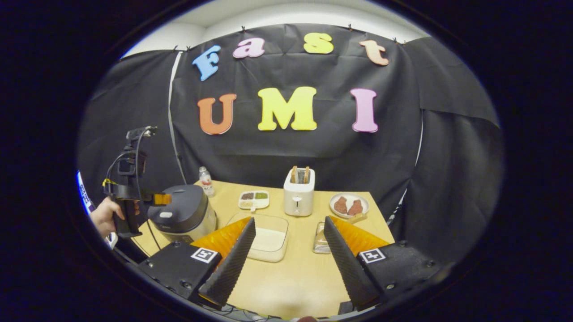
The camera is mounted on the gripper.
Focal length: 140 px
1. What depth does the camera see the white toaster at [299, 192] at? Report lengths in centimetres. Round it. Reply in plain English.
The white toaster at [299, 192] lies at roughly 57 centimetres from the camera.
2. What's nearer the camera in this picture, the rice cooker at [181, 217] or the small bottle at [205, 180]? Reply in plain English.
In the depth comparison of the rice cooker at [181, 217] and the small bottle at [205, 180], the closer one is the rice cooker.
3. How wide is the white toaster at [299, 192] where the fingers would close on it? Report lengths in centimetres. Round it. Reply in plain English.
Measured across, the white toaster at [299, 192] comes to 12 centimetres.
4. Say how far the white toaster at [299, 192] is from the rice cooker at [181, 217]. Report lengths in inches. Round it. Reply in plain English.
The estimated distance from the rice cooker at [181, 217] to the white toaster at [299, 192] is 18 inches.
